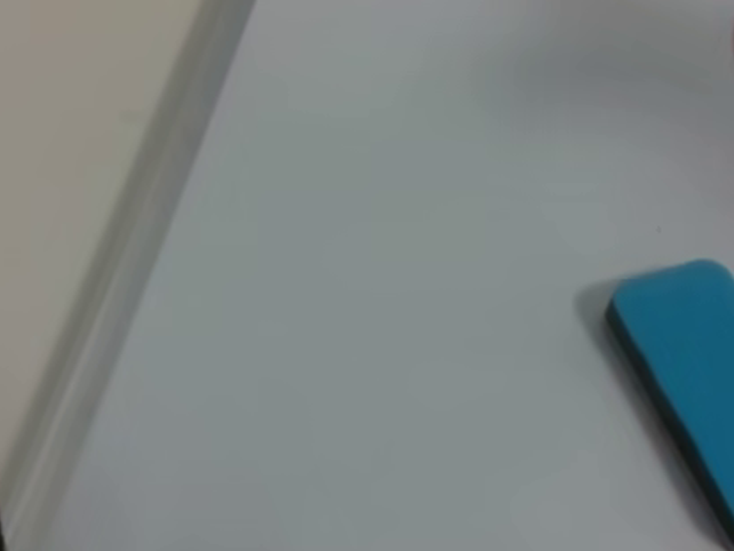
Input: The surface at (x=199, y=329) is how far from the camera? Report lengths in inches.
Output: 15.1 in
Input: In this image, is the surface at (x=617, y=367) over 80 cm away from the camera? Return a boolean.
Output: false
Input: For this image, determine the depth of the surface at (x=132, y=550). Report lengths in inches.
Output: 13.0 in
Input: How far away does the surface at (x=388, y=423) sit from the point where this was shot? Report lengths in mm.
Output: 368 mm
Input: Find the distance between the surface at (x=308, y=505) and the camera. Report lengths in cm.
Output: 34.6 cm
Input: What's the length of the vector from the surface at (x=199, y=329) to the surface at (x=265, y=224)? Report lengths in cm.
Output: 5.3 cm
